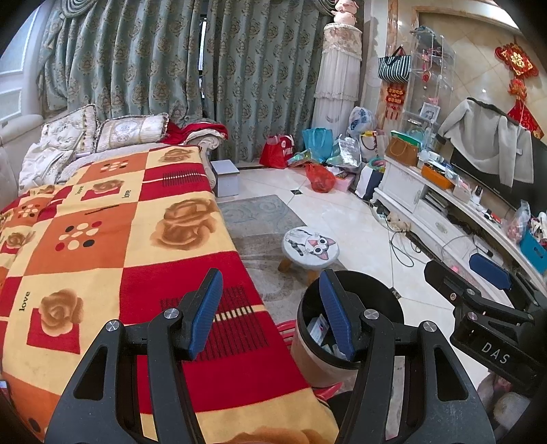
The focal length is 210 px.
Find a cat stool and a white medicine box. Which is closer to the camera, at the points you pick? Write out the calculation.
Cat stool: pixel (304, 247), depth ≈ 93.2 cm
White medicine box: pixel (226, 175), depth ≈ 149.2 cm
Compare the depths: 93.2 < 149.2
Closer: cat stool
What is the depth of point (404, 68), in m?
1.173
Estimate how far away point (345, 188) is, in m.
1.884
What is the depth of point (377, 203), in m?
1.658
